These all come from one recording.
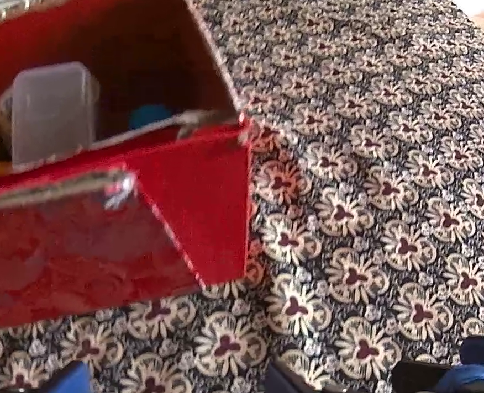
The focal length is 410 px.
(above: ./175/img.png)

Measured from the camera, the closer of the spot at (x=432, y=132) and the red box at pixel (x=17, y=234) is the red box at pixel (x=17, y=234).
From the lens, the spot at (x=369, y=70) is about 42 centimeters away.
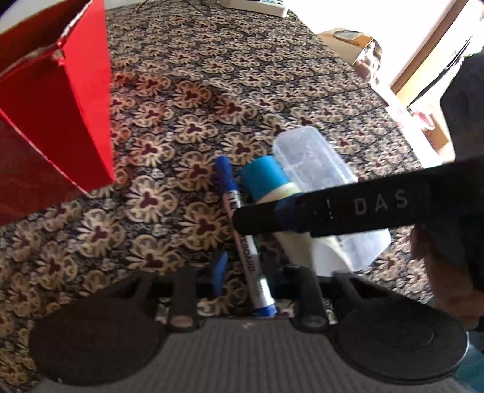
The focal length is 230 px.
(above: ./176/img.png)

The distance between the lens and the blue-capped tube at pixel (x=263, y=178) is 18 centimeters.
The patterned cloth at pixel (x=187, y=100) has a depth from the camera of 23 centimeters.
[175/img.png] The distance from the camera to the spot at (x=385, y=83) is 40 centimeters.
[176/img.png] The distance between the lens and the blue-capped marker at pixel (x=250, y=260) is 14 centimeters.
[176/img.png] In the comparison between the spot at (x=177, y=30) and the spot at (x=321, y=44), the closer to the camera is the spot at (x=177, y=30).
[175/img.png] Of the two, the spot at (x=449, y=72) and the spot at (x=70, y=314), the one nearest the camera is the spot at (x=70, y=314).
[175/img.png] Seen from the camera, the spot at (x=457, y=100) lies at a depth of 40 centimeters.
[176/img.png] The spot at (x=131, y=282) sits 8 centimeters from the camera.
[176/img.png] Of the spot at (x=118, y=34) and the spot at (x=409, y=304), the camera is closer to the spot at (x=409, y=304).
